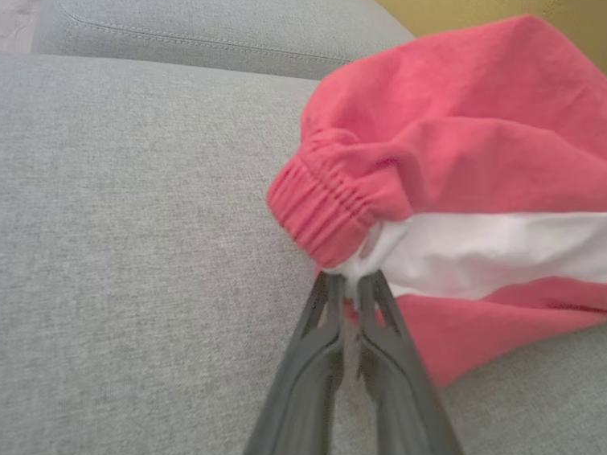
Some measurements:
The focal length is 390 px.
(1) Depth estimate for point (480, 161), please.
Solution: About 11.4 cm.
(2) In this picture, how far from the camera is point (560, 301)?
Solution: It's roughly 14.3 cm from the lens.
(3) What's the straight distance from point (137, 167) over to point (198, 174)?
Solution: I'd say 2.8 cm.
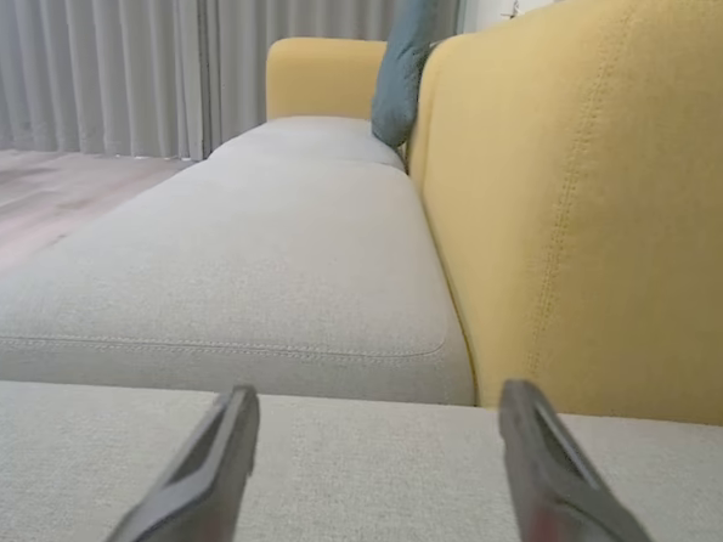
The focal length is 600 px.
(4) Depth estimate for point (407, 355), please.
Solution: About 59.2 cm.
(5) In this picture, how far from the camera is point (91, 17)?
Solution: It's roughly 357.4 cm from the lens.
(6) What's the straight distance from point (568, 383) over to point (531, 182)?
Solution: I'd say 17.7 cm.
